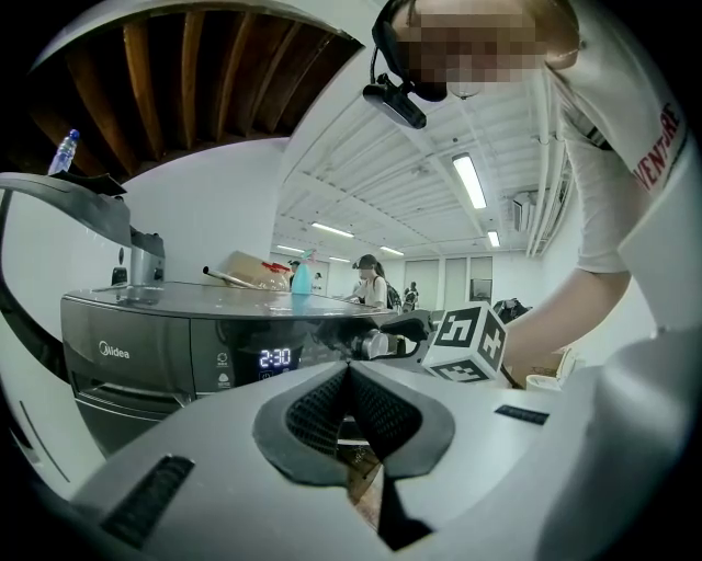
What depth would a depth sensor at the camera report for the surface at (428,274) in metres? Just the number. 4.47
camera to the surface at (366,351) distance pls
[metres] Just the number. 0.27
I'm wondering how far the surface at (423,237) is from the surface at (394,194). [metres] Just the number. 2.13
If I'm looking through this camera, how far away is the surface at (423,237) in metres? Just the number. 4.34
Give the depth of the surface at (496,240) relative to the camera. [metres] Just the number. 3.12
